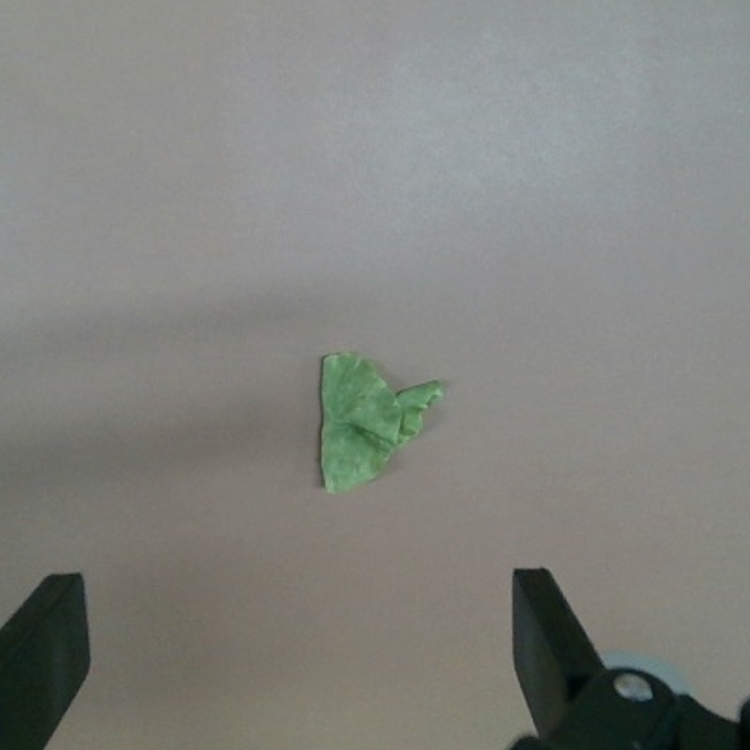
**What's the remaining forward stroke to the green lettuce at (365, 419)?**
434 millimetres.

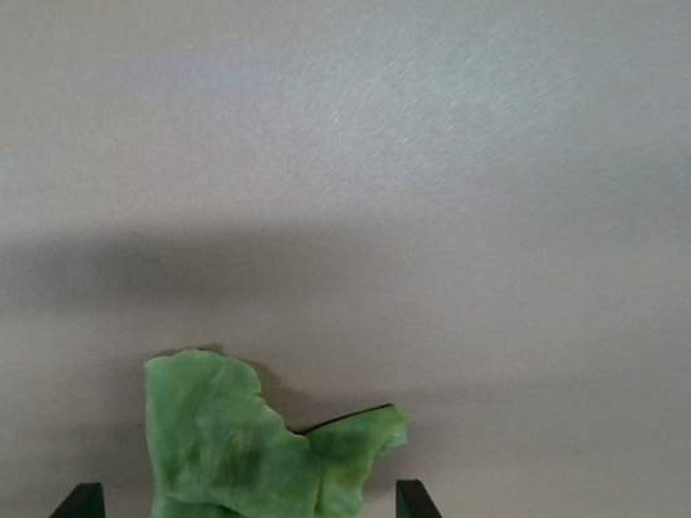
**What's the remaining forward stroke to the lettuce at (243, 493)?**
28 millimetres.

